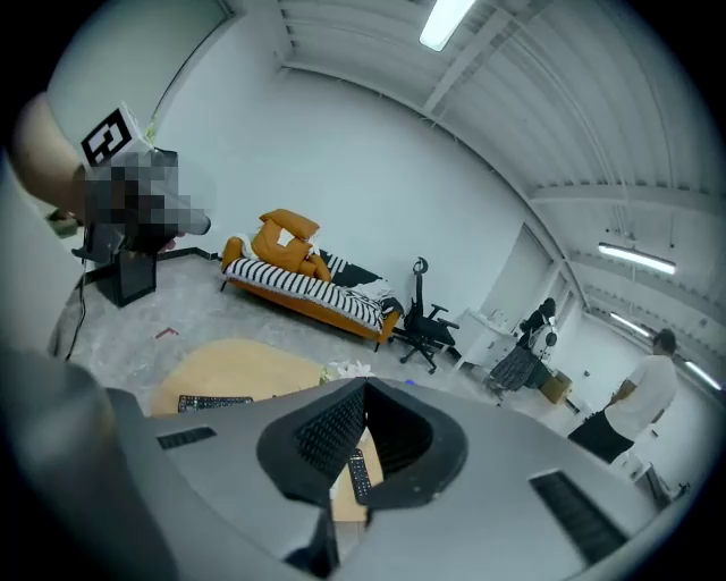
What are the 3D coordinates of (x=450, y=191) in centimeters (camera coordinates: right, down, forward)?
(106.0, -125.5, 182.0)

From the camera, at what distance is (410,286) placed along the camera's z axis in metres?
2.174

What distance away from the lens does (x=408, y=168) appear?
171.0 centimetres

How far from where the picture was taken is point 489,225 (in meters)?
1.995

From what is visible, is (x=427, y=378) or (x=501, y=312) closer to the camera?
(x=427, y=378)

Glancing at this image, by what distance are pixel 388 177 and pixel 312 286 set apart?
1476 millimetres

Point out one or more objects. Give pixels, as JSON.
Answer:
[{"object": "black remote control", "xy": [356, 478]}]

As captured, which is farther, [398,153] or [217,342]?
[398,153]

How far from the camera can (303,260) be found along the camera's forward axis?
5.483ft

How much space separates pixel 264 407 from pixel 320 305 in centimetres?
140.9

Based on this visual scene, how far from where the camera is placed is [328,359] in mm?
1341

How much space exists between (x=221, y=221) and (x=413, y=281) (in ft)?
8.359

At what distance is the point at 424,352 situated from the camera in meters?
1.927

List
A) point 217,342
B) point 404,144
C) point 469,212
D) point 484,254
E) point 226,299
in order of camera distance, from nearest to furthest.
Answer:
point 217,342
point 226,299
point 404,144
point 469,212
point 484,254

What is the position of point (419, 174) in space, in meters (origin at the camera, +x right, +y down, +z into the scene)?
(0.631, -1.390, 1.737)

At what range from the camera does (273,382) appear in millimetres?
471

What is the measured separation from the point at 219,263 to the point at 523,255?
15.174ft

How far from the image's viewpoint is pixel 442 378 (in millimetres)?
1793
